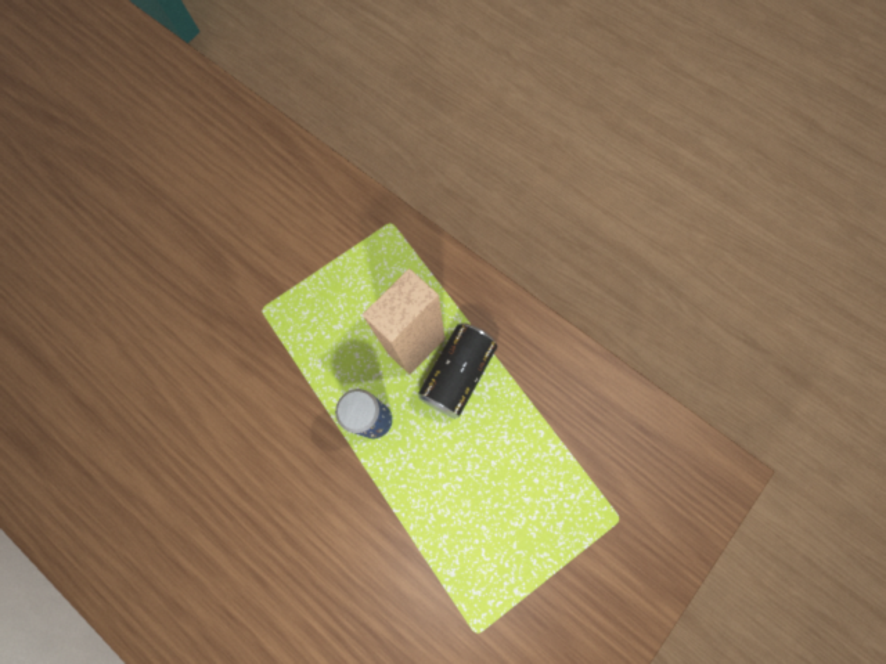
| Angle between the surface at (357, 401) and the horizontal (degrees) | 0 |
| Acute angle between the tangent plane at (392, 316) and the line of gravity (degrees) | 90 |
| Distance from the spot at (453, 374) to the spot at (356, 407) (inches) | 6 |
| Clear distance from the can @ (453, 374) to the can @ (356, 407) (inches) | 2 |
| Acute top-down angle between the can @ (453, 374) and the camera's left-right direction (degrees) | 61 |
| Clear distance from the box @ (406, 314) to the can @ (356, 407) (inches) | 2 |
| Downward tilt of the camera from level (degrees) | 75 |
